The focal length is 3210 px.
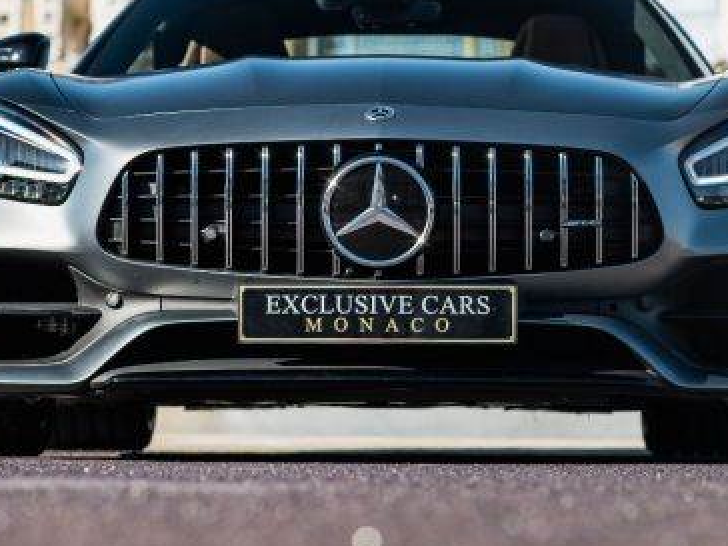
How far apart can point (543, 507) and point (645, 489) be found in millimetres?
679

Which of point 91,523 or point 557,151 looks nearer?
point 91,523

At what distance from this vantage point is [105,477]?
4889 millimetres

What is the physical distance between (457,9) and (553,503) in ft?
13.5

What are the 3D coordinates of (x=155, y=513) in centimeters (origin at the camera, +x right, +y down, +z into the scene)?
(-24, 27, 368)

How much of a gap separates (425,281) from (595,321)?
0.34 metres

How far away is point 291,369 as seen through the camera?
632 centimetres

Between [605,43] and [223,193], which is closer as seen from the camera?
[223,193]

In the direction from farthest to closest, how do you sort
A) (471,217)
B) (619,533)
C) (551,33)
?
(551,33) > (471,217) > (619,533)

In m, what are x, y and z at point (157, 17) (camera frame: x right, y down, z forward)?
(-0.50, -0.62, 7.80)

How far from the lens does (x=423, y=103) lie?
6371 mm

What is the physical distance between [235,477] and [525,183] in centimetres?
179

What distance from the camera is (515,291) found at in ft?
20.6

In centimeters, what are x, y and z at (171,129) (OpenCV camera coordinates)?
(-39, -29, 644)

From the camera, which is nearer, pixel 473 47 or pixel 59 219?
pixel 59 219

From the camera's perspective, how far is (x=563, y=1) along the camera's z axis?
7.90 meters

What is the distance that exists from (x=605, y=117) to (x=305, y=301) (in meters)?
0.73

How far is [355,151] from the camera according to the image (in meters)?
6.32

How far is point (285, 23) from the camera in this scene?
7747 mm

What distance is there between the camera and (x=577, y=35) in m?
7.60

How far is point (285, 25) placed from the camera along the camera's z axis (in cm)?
774

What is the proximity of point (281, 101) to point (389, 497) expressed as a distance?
8.42 feet

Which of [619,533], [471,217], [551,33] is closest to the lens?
[619,533]
